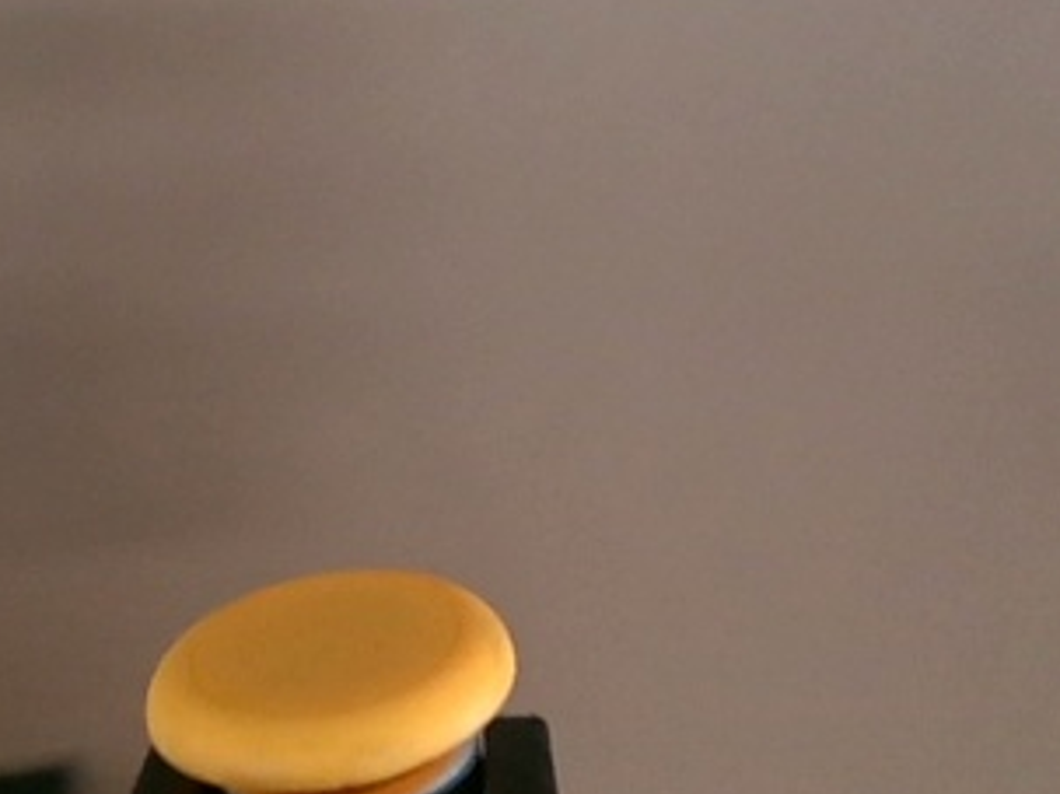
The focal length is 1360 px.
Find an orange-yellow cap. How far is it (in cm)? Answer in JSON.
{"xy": [330, 676], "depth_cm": 13.9}
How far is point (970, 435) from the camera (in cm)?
44.9
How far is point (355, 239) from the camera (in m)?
0.420
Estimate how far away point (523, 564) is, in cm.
45.3
